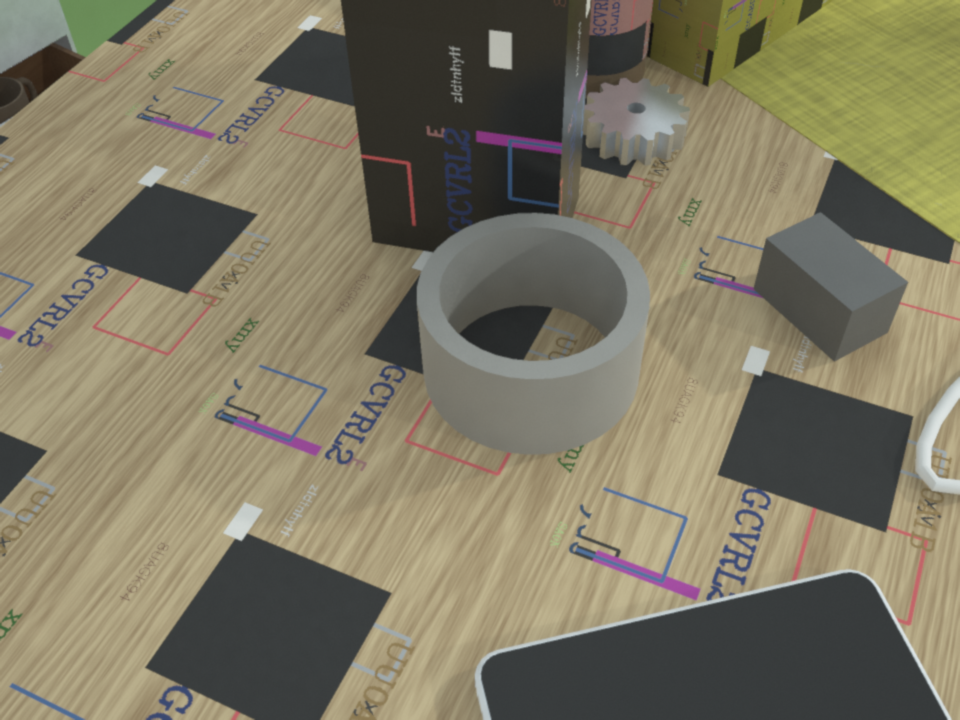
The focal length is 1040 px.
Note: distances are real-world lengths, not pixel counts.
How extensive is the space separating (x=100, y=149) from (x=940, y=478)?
1.466 feet

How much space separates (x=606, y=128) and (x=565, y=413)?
19.7cm

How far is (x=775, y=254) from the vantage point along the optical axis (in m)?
0.462

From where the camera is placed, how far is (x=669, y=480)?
41.8 centimetres

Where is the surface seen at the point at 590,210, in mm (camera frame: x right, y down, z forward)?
(56, -75, 526)

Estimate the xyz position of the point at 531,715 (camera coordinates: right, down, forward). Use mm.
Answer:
(17, 118, 347)

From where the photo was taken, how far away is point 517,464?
42.4cm

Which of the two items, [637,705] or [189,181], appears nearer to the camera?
[637,705]

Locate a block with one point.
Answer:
(829, 285)

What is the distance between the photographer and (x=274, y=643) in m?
0.375

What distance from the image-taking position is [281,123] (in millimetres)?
579

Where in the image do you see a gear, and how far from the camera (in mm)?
[635, 121], 547 mm

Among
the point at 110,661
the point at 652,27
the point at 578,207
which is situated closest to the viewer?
the point at 110,661

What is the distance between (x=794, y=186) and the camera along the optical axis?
1.754ft

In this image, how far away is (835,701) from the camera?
1.142 feet

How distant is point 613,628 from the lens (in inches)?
14.45

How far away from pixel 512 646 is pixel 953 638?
157mm

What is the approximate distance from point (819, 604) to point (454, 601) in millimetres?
131

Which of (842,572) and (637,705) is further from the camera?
(842,572)
